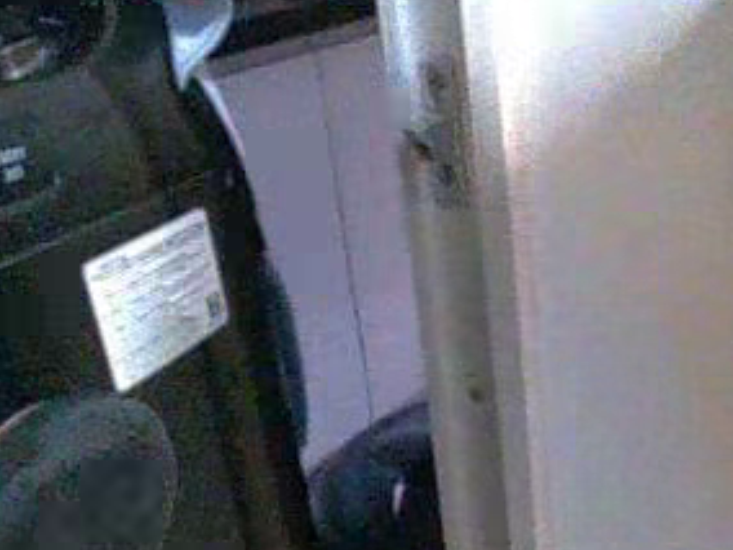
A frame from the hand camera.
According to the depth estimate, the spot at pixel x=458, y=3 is 0.397 m from the camera.
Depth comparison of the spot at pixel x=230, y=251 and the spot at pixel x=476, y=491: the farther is the spot at pixel x=476, y=491.
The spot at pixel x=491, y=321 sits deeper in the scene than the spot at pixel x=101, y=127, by 0.085 m.
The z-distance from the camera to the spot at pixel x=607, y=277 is 0.404 m.
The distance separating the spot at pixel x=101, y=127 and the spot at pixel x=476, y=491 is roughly 0.237 m.
